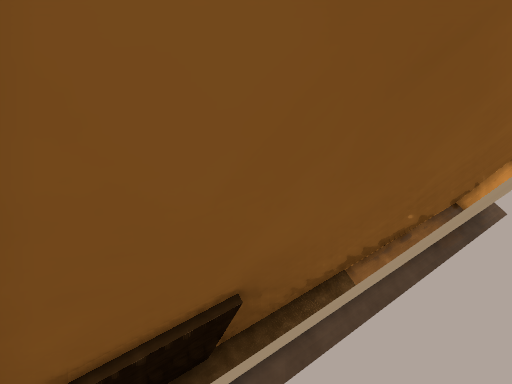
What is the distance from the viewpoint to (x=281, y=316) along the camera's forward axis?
118.9cm

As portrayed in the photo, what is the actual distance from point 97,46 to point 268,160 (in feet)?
0.51

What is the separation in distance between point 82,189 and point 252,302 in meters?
0.65

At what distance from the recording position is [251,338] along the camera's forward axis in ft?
3.66

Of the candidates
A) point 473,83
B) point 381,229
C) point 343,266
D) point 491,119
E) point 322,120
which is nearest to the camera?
point 322,120

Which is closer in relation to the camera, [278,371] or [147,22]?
[147,22]

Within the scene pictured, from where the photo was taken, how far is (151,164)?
0.18 metres

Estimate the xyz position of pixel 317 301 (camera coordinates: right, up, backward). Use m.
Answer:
(0.257, -0.457, -1.261)

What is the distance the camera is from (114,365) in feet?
1.54

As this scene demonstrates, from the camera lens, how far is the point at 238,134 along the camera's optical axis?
201 millimetres

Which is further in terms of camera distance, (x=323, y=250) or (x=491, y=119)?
(x=323, y=250)

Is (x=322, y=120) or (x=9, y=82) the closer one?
(x=9, y=82)

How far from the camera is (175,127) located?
0.548ft

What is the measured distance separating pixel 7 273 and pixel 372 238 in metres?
1.02

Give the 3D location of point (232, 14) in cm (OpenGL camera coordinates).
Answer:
(-1.0, 7.8, -13.3)

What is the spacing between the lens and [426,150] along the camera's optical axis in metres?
0.50

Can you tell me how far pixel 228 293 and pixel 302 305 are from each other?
0.79 meters

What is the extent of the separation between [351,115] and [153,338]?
46.7 centimetres

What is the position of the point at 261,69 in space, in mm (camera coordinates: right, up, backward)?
(3, 68, -167)

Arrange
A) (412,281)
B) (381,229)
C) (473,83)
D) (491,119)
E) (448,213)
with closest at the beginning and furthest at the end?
(473,83) → (491,119) → (381,229) → (412,281) → (448,213)

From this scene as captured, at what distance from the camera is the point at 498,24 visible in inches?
10.98

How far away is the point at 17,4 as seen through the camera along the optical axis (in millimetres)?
93

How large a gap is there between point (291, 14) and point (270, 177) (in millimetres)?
146
